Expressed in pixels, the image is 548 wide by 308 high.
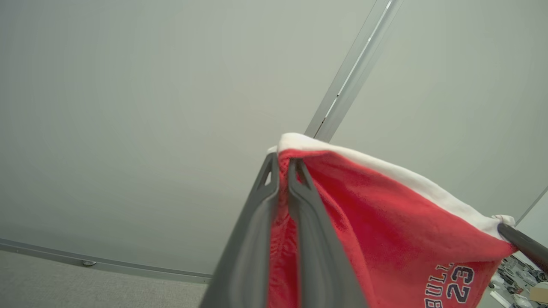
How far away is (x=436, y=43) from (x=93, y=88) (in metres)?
0.721

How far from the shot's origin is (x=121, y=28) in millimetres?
344

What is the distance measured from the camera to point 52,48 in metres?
0.340

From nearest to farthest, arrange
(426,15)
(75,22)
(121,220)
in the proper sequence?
(75,22) → (426,15) → (121,220)

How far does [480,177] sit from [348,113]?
51.9cm

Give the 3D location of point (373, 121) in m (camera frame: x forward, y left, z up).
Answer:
(0.504, -0.240, 0.063)

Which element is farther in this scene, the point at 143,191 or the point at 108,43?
the point at 143,191

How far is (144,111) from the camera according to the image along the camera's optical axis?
1.376 ft

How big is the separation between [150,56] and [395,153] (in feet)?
1.985

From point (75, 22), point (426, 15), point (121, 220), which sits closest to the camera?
point (75, 22)

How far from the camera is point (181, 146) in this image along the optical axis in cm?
46.6

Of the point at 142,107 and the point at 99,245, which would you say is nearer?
the point at 142,107

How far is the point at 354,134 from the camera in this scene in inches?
20.12

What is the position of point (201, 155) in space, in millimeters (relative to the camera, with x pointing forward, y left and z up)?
(483, 167, -19)

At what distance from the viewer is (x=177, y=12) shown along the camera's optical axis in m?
0.346

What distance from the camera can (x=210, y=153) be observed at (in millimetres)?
483

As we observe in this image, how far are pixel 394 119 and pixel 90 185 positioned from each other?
0.735m

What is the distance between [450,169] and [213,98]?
679mm

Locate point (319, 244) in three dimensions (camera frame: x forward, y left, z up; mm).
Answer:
(63, -14, -29)

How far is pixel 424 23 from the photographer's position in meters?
0.433

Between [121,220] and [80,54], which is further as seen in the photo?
[121,220]

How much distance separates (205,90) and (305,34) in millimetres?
221

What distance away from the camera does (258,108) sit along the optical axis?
0.445m
